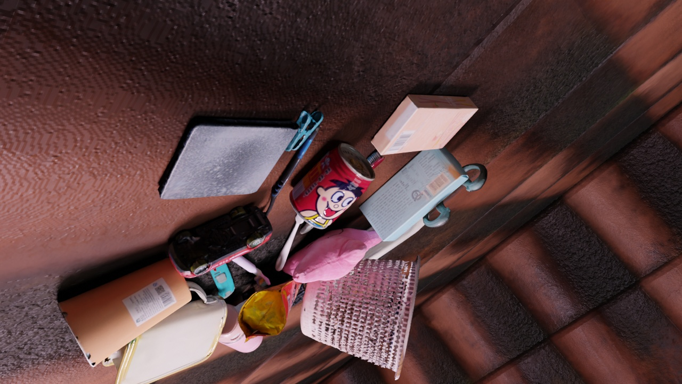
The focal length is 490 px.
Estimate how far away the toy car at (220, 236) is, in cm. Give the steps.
Edges: (171, 261), (267, 217)
Physical span ≈ 12.4 cm
Span in pixels = √((267 − 171)² + (261 − 217)²) = 106 px
Depth = focal length × physical span / span in pixels = 490 × 12.4 / 106 = 57.3 cm
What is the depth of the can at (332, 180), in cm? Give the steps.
Edges: (300, 217), (363, 155)
Physical span ≈ 10.8 cm
Span in pixels = √((363 − 300)² + (217 − 155)²) = 88 px
Depth = focal length × physical span / span in pixels = 490 × 10.8 / 88 = 60.1 cm
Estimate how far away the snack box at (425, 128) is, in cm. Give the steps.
Edges: (371, 143), (478, 108)
Physical span ≈ 15.3 cm
Span in pixels = √((478 − 371)² + (143 − 108)²) = 113 px
Depth = focal length × physical span / span in pixels = 490 × 15.3 / 113 = 66.3 cm
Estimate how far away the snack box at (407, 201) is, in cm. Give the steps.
Edges: (371, 226), (453, 157)
Physical span ≈ 17.8 cm
Span in pixels = √((453 − 371)² + (226 − 157)²) = 107 px
Depth = focal length × physical span / span in pixels = 490 × 17.8 / 107 = 81.5 cm
